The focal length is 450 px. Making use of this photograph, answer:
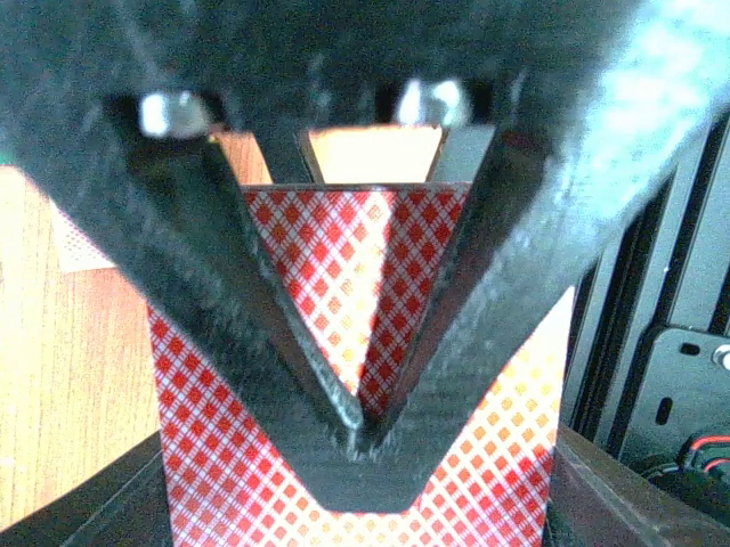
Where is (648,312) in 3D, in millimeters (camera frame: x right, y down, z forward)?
(155, 20, 238)

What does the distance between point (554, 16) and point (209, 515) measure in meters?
0.076

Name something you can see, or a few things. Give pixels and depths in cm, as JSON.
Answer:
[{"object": "red diamond-patterned cards", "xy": [228, 479], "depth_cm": 7.5}]

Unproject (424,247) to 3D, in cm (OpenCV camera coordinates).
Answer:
(0.9, -0.4, 6.3)

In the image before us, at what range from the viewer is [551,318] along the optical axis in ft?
0.219

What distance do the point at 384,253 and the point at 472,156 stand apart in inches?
2.07

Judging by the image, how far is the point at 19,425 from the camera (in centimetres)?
28.3

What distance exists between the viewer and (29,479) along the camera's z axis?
287 mm

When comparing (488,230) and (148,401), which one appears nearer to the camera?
(488,230)

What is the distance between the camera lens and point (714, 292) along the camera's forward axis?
23.1 centimetres

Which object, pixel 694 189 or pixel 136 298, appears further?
pixel 136 298

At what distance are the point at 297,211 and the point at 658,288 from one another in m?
0.242

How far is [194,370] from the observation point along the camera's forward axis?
0.069 meters

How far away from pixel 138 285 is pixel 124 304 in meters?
0.246

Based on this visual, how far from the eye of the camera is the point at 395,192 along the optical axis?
62 millimetres

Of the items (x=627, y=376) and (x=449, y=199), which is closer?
(x=449, y=199)

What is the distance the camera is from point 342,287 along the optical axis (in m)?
0.065

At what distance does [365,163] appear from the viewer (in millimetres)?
238
